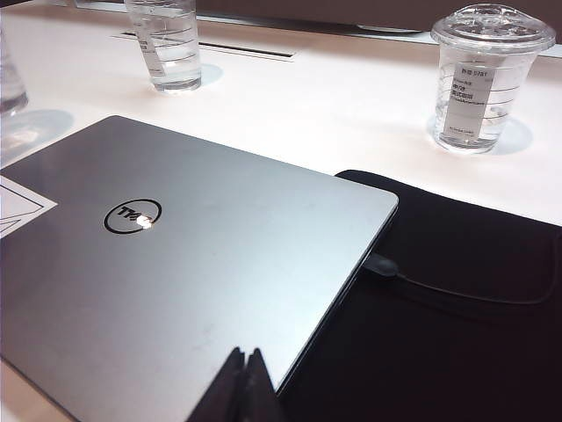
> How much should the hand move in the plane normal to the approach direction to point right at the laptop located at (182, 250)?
It's 6.3 cm left and 7.9 cm down in the gripper's frame.
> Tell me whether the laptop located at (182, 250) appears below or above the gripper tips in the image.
In the image, the laptop located at (182, 250) is above the gripper tips.
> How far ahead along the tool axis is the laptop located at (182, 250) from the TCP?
Around 14.7 cm forward.
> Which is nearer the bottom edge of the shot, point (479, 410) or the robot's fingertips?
Point (479, 410) is nearer the bottom of the shot than the robot's fingertips.
